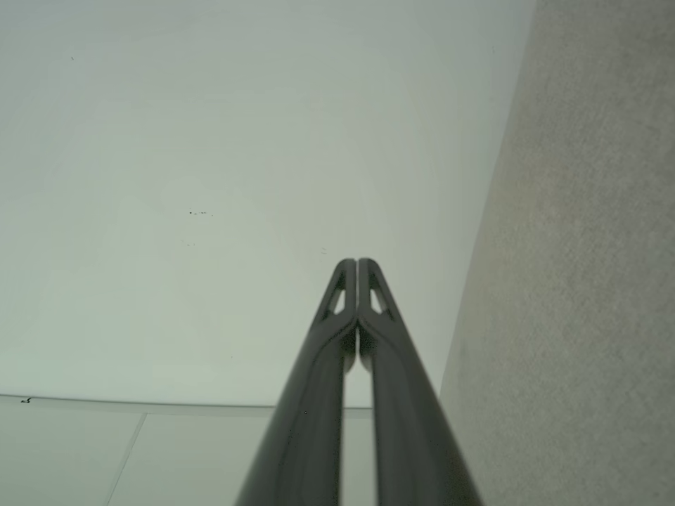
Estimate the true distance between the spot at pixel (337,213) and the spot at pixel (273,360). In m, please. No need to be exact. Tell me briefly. Straight line: 0.51 meters.
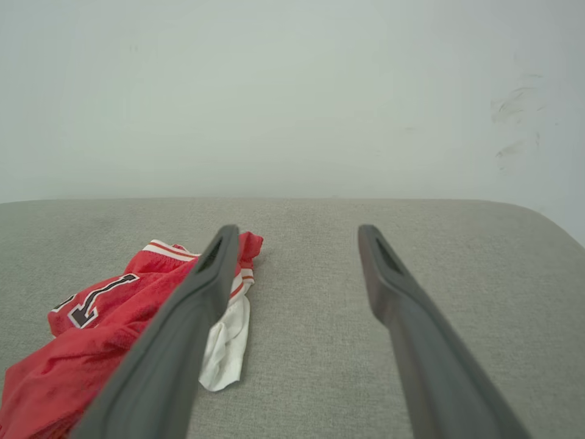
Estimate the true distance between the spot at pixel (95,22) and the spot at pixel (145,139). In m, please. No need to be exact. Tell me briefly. Straight line: 0.24 meters.
